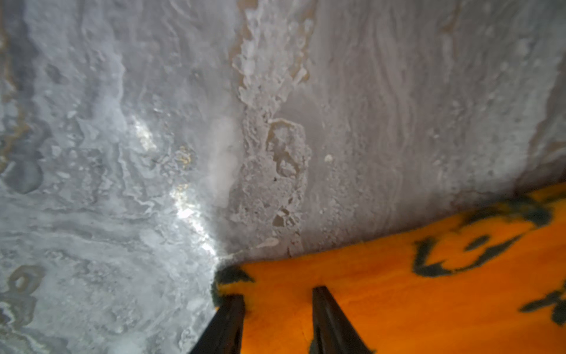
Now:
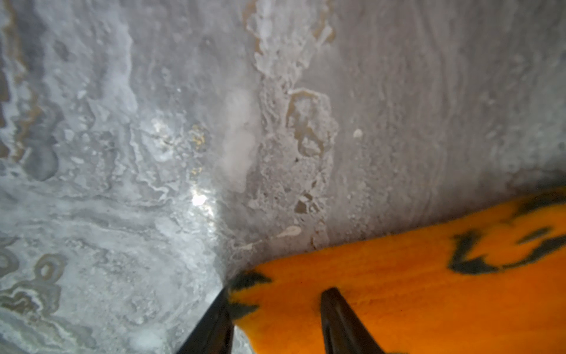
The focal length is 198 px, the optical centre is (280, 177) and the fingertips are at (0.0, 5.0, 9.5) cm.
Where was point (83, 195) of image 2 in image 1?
[67, 208]
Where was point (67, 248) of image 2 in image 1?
[46, 259]
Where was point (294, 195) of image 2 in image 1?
[273, 210]
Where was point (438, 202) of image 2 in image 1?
[396, 217]
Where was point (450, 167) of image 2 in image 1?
[405, 188]
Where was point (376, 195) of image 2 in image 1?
[344, 210]
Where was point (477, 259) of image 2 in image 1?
[435, 264]
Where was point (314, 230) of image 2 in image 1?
[291, 241]
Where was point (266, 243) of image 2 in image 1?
[246, 253]
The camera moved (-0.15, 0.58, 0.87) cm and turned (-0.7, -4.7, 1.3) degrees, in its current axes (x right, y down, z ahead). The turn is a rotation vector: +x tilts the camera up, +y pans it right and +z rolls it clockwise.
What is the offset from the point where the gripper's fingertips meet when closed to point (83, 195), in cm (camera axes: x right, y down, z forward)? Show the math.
Same point in image 1: (67, 208)
Lens distortion: small
With the camera's turn undone = (67, 208) rotated by (0.7, 4.7, -1.3) degrees = (100, 207)
Disparity in x = 100 - 83 = 17 px
Pixels from centre = 100 - 280 = -180 px
Depth = (focal length · move right - pixels from centre · move ahead) / disparity = (198 · (-0.15) - (-180) · 0.87) / 17 = (-29.7 - (-156.6)) / 17 = 126.9 / 17 = 7.5 cm
Right of the camera = (x - centre x) · depth / focal length = (83 - 280) · 7.5 / 198 = -7.5 cm
Down from the camera = (y - centre y) · depth / focal length = (195 - 177) · 7.5 / 198 = 0.7 cm
Offset = (right, down, depth) - fingertips = (-7.5, 0.7, 7.5) - (0.0, 5.0, 9.5) = (-7.5, -4.3, -2.0) cm
Between the fingers? no
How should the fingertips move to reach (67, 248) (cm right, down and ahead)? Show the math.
Same point in image 1: (46, 259)
Lens distortion: small
With the camera's turn undone = (46, 259) rotated by (0.7, 4.7, -1.3) degrees = (84, 254)
Disparity in x = 84 - 67 = 17 px
Pixels from centre = 84 - 280 = -196 px
Depth = (focal length · move right - pixels from centre · move ahead) / disparity = (198 · (-0.15) - (-196) · 0.87) / 17 = (-29.7 - (-170.52)) / 17 = 140.82 / 17 = 8.3 cm
Right of the camera ≈ -9.0 cm
Down from the camera ≈ 2.8 cm
Offset = (right, down, depth) - fingertips = (-9.0, 2.8, 8.3) - (0.0, 5.0, 9.5) = (-9.0, -2.2, -1.2) cm
Between the fingers? no
